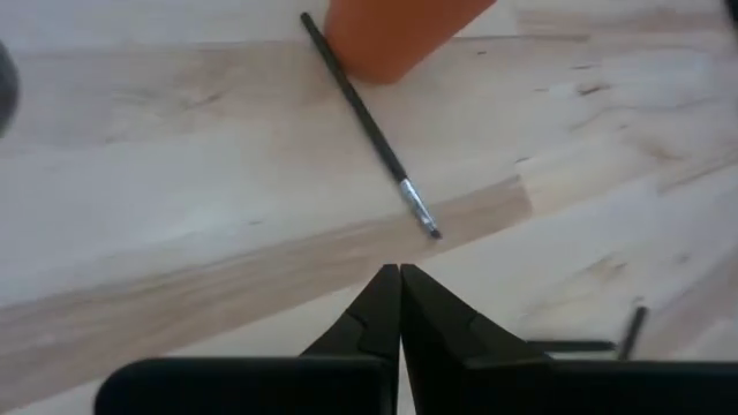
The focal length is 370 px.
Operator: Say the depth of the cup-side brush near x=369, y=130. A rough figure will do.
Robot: roughly 20 cm
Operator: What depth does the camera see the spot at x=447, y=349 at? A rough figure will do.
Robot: roughly 6 cm
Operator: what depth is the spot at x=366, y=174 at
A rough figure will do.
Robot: roughly 20 cm
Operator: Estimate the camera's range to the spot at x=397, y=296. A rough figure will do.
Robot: roughly 8 cm
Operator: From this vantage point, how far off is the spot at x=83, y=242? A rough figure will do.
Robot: roughly 14 cm
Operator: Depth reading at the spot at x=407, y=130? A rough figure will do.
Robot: roughly 21 cm
